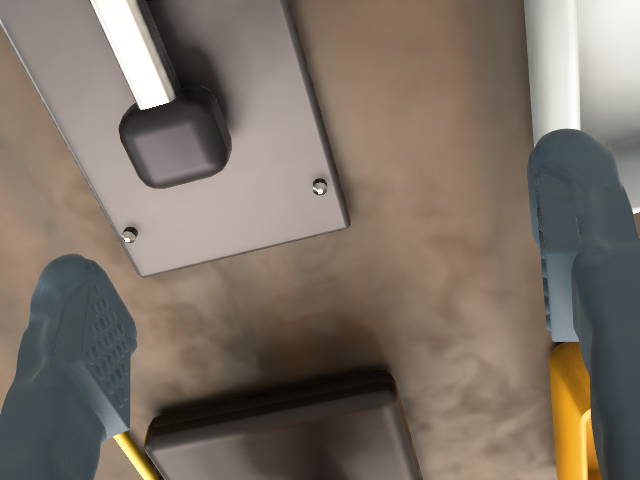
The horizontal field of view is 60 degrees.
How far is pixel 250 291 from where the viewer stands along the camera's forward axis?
0.269 m

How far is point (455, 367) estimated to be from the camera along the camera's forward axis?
298 millimetres

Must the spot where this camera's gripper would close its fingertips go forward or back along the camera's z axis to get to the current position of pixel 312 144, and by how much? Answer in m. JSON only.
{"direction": "forward", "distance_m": 0.082}

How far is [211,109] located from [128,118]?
0.027 m

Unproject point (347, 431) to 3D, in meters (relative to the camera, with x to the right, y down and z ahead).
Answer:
(0.014, 0.099, 0.287)

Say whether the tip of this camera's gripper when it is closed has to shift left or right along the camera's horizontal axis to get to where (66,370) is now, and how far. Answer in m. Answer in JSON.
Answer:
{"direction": "left", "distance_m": 0.046}

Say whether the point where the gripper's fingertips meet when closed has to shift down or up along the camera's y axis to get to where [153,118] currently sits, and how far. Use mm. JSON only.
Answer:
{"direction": "up", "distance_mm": 41}

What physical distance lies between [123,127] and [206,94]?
0.030 meters

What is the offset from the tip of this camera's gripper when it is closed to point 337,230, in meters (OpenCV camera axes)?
(0.009, -0.005, 0.104)

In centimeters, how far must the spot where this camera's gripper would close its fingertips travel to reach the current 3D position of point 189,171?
7.5

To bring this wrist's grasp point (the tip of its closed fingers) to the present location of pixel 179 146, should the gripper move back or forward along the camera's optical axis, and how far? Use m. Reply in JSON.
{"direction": "forward", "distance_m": 0.050}

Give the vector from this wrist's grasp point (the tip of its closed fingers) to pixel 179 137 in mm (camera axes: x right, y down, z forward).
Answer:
(-45, -35, 48)

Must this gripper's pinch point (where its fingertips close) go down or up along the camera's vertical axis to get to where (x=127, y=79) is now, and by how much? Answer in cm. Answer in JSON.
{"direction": "up", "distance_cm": 5.3}

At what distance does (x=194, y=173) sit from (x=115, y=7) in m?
0.056

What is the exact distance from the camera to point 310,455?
296 millimetres

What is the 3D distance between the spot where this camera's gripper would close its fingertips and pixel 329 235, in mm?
117

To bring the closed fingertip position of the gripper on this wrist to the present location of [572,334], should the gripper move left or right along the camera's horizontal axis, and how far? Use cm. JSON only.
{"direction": "right", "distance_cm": 4.7}

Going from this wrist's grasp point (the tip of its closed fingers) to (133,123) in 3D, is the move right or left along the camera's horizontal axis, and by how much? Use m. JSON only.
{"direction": "left", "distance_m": 0.060}

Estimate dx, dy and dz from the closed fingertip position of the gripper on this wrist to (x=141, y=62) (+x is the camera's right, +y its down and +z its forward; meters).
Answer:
(-0.056, -0.057, 0.041)

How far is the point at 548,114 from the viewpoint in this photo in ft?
0.653
